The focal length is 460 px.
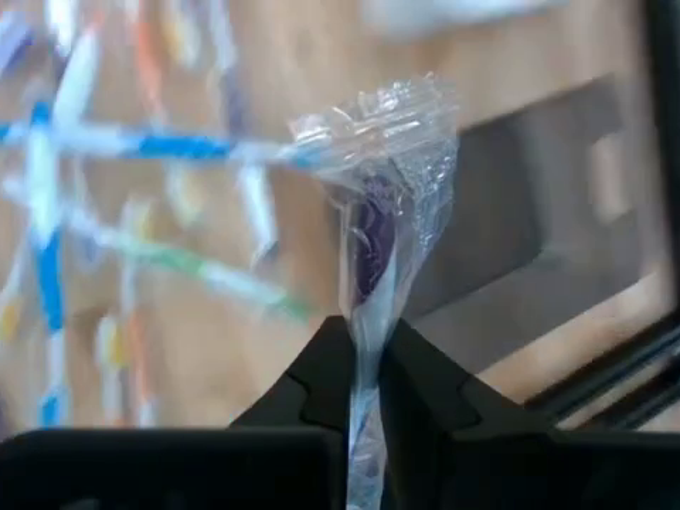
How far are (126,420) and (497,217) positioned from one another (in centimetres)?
30.1

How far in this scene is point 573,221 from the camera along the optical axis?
40.3cm

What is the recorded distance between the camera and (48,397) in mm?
255

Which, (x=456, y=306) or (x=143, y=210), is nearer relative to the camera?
(x=143, y=210)

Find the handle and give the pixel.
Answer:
[363,333]

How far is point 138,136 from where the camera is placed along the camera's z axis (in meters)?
0.259

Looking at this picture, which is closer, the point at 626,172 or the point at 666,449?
the point at 666,449

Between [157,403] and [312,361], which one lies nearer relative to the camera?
[312,361]

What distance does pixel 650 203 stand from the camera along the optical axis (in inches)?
17.25

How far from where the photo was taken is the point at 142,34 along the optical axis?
0.834ft

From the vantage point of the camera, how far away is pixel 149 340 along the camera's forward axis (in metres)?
0.275

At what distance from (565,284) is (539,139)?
12.7cm

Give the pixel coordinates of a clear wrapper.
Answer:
(376, 234)

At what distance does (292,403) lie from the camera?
0.065m

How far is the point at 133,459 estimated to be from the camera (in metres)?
0.035

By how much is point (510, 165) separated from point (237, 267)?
0.748 feet

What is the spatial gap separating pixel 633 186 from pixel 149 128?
0.412 metres

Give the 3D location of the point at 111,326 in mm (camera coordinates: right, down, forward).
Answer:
(-135, 42, 265)

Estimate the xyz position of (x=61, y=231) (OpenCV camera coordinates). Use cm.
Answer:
(-15.5, -1.3, 24.9)
